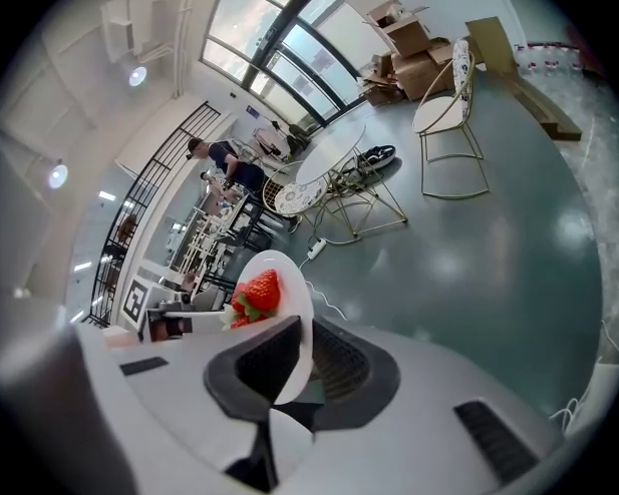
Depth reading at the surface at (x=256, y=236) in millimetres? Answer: 2571 mm
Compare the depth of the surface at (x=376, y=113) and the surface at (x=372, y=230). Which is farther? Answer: the surface at (x=376, y=113)
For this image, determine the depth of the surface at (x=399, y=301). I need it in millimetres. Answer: 743 mm
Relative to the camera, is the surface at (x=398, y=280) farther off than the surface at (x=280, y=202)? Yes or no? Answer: no
